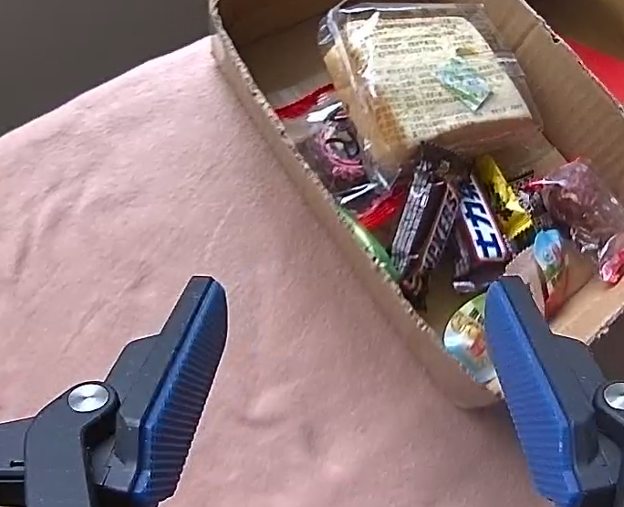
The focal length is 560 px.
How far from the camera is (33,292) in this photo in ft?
0.90

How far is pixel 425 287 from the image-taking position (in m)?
0.29

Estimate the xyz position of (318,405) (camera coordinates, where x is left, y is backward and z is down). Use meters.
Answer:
(-0.003, -0.275, 0.076)

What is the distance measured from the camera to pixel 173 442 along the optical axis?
0.285 feet

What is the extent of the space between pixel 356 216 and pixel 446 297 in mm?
64

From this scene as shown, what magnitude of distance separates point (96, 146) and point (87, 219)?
4.5 cm

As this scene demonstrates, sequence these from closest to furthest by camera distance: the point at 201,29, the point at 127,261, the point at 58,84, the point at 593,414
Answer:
the point at 593,414 → the point at 127,261 → the point at 58,84 → the point at 201,29

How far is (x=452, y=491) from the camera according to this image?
265 mm

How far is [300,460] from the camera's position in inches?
10.42

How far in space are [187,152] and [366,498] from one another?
0.683ft

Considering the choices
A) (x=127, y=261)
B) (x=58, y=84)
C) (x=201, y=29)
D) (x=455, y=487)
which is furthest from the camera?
(x=201, y=29)

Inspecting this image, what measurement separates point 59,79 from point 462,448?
0.85m

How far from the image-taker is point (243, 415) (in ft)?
0.88

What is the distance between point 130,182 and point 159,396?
23.5 cm

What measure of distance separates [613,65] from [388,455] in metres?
0.61

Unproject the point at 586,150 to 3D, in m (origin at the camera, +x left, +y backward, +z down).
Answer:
(-0.167, -0.310, -0.058)

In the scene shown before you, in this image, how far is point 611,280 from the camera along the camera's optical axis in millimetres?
270

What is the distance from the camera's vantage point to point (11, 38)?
70.6 centimetres

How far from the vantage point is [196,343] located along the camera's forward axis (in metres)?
0.11

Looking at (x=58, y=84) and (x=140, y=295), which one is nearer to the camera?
(x=140, y=295)

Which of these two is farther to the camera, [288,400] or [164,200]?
[164,200]

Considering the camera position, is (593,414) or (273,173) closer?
(593,414)

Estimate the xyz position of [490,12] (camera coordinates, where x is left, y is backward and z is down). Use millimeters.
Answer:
(-113, -318, -150)
